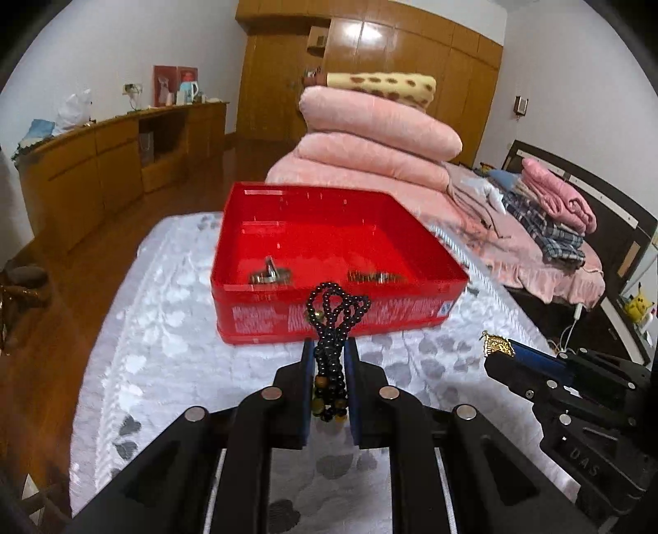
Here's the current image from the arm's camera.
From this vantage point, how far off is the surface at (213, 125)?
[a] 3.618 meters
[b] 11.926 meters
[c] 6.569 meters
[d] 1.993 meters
d
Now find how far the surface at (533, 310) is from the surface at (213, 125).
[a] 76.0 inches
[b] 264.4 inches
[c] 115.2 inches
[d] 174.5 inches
c
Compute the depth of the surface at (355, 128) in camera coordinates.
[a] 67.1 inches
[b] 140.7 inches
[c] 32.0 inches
c
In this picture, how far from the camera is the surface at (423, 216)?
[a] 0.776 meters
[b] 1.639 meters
a
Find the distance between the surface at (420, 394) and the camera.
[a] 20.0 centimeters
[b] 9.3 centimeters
a
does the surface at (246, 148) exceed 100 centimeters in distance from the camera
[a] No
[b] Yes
b
